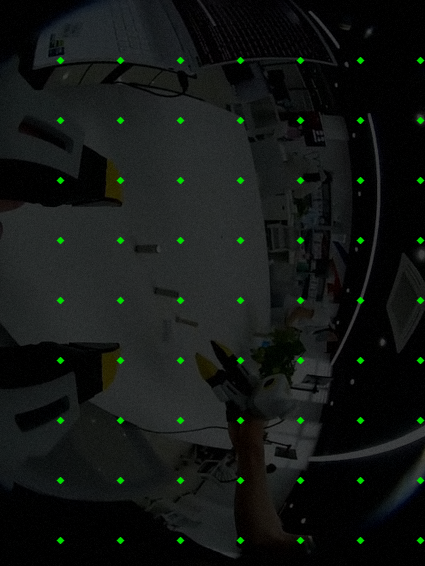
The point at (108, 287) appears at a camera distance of 0.28 m.
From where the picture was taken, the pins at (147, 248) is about 0.30 m away.
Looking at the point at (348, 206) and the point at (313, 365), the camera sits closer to the point at (348, 206).
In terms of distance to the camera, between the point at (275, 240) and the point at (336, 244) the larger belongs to the point at (336, 244).
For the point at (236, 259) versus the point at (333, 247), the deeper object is the point at (333, 247).
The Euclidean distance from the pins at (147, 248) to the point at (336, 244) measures 6.45 m.
